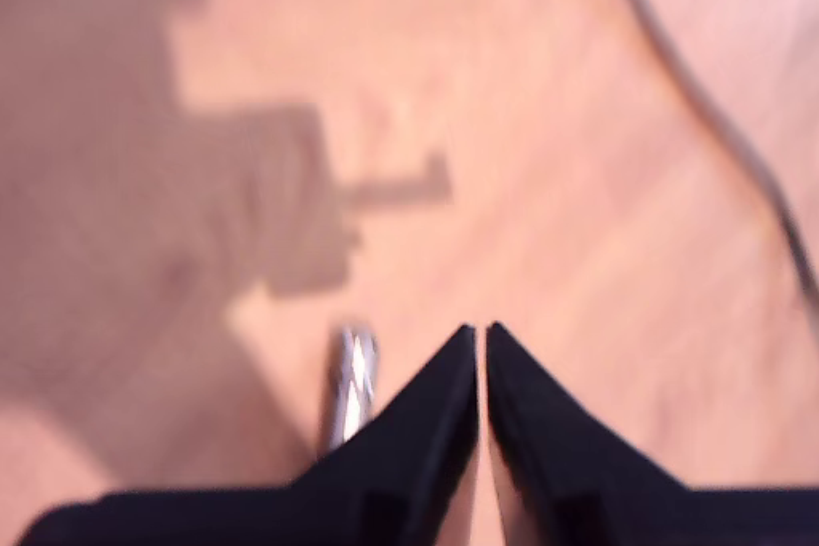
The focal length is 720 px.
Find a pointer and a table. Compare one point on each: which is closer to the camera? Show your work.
Pointer: pixel (352, 385), depth ~ 27.8 cm
Table: pixel (573, 4), depth ~ 31.4 cm
Comparison: 27.8 < 31.4
Closer: pointer
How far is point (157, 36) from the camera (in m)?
0.268
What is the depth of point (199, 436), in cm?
26.3
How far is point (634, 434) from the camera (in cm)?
31.0
